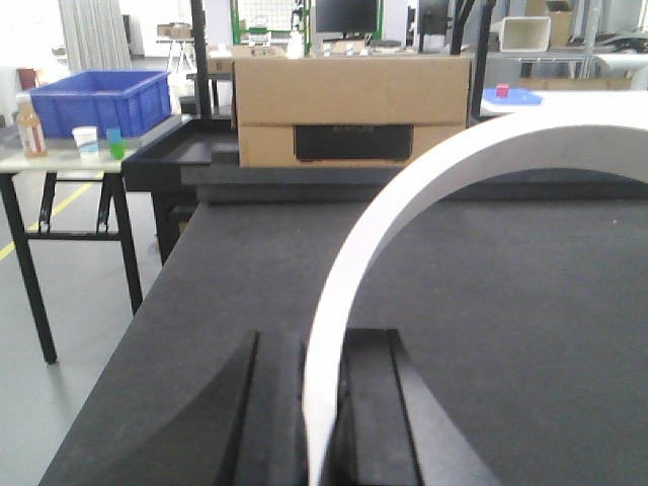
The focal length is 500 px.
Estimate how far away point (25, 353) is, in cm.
178.8
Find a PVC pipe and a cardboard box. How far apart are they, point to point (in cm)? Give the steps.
PVC pipe: pixel (405, 197), depth ≈ 11.3 cm
Cardboard box: pixel (349, 106), depth ≈ 99.6 cm
Difference in the image plane ≈ 22.4 cm
Depth difference = 99.6 - 11.3 = 88.3 cm
Distance = √(difference in the image plane² + depth difference²) = √(22.4² + 88.3²) = 91.1 cm
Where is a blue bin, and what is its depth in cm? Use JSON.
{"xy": [99, 101], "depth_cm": 154.8}
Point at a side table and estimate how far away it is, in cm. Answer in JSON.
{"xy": [51, 156], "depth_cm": 153.2}
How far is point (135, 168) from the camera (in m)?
1.427
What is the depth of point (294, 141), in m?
1.019
